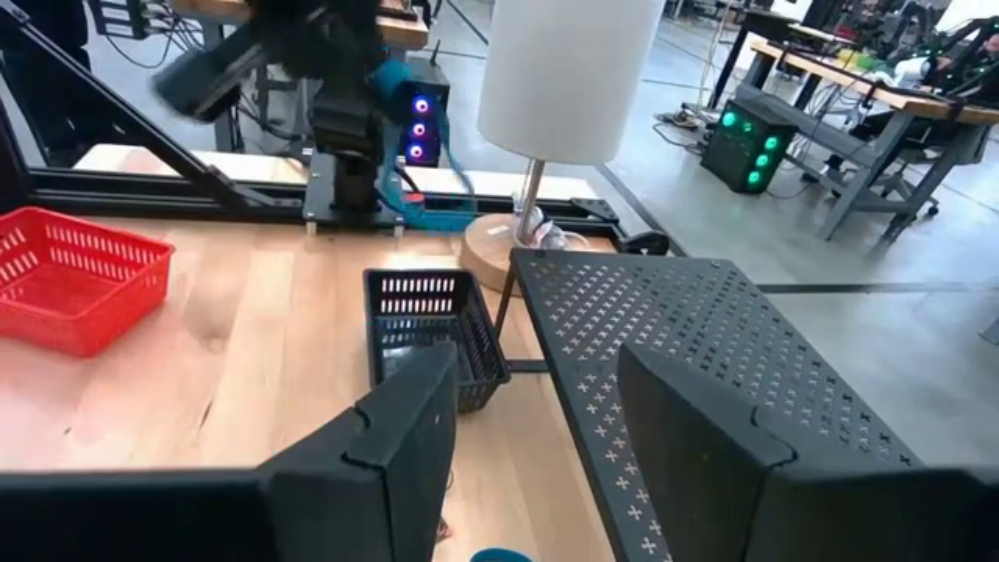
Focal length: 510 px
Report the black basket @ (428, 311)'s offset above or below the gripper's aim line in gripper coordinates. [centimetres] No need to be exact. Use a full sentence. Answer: The TCP, moving up or down in the gripper's frame to center on the black basket @ (428, 311), needs to go 16 centimetres down.
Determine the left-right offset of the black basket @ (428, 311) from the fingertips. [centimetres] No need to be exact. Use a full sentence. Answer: The sideways correction needed to align the end effector with the black basket @ (428, 311) is 8 centimetres to the left.
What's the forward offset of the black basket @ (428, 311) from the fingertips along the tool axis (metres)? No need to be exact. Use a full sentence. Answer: The forward offset of the black basket @ (428, 311) from the gripper's fingertips along the gripper's pointing direction is 0.39 metres.
